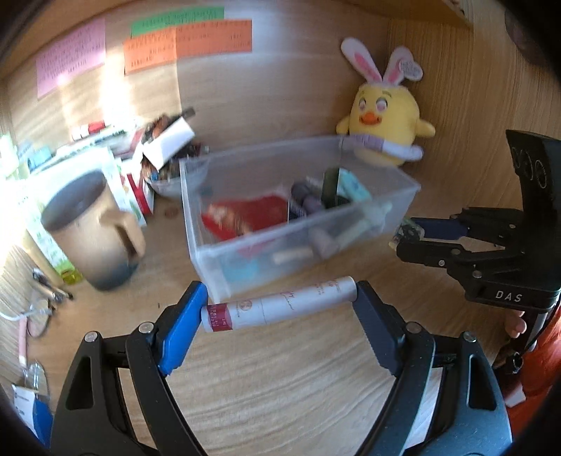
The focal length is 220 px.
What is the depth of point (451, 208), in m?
0.314
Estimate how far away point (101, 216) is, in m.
0.148
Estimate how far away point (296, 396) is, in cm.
13.2
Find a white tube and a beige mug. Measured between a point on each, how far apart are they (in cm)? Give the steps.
White tube: pixel (269, 309), depth ≈ 10.0 cm
Beige mug: pixel (100, 238), depth ≈ 15.1 cm
Difference across the image ≈ 16.7 cm
Depth difference = 15.1 - 10.0 = 5.1 cm
Total distance = √(difference across the image² + depth difference²) = √(16.7² + 5.1²) = 17.5 cm
